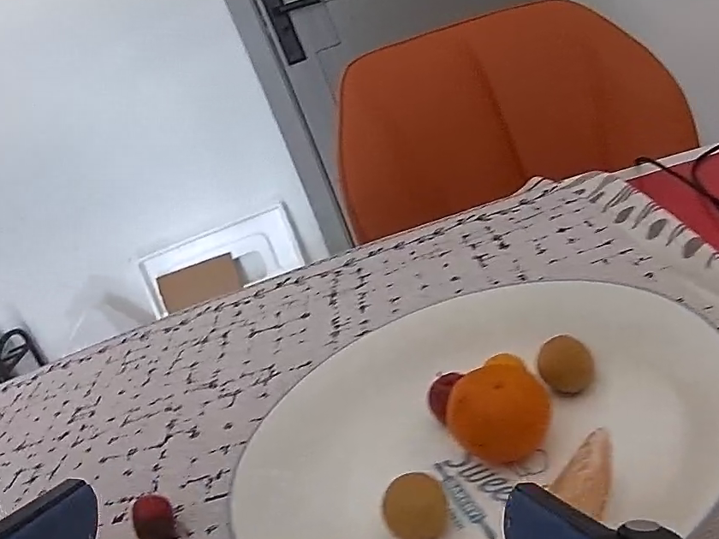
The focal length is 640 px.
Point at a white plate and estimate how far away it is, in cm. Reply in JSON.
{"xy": [671, 391], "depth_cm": 22.2}
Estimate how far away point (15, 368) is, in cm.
190.9
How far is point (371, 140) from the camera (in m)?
0.737
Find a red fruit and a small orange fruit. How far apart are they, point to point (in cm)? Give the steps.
Red fruit: pixel (152, 515), depth ≈ 29.5 cm
Small orange fruit: pixel (500, 403), depth ≈ 23.6 cm
Gap in the image plane ≈ 15.9 cm
Depth gap = 29.5 - 23.6 = 5.9 cm
Distance = sqrt(gap in the image plane^2 + depth gap^2) = sqrt(15.9^2 + 5.9^2) = 17.0 cm
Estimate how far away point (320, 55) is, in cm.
158.5
